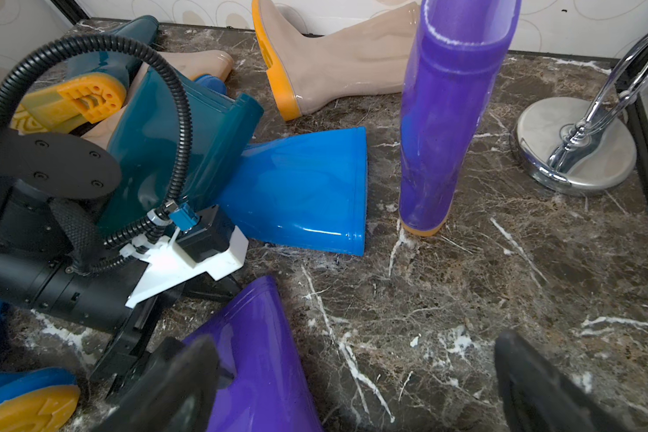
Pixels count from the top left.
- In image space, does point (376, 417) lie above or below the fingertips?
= below
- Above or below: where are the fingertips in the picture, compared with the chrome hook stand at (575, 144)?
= below
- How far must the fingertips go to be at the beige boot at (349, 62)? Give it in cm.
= 42.4
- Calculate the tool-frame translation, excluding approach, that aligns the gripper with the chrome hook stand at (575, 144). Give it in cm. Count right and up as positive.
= +28.2, -4.1
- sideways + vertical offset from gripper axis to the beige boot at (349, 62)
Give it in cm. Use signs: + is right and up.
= -1.3, +3.9
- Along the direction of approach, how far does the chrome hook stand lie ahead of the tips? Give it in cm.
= 29.8
